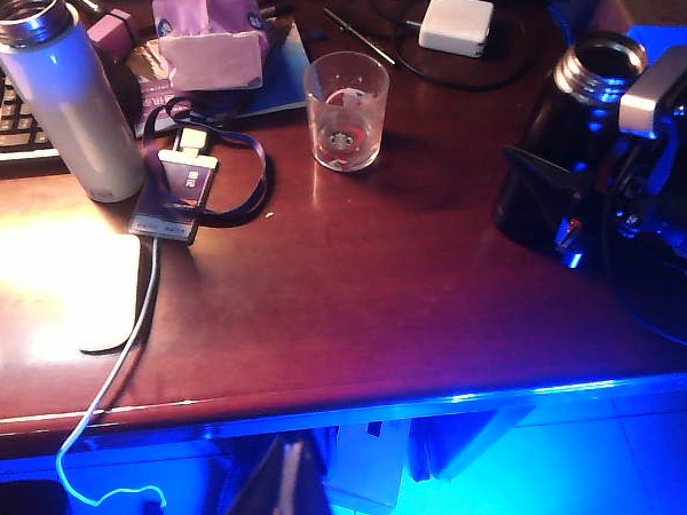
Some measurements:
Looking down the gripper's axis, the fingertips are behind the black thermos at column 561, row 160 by 31.2 cm.
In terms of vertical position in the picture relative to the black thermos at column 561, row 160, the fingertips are further down.
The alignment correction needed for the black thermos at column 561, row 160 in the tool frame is 17.2 cm right and 5.8 cm down.
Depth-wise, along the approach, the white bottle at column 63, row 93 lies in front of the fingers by 33.8 cm.
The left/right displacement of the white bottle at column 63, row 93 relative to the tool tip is 20.7 cm left.
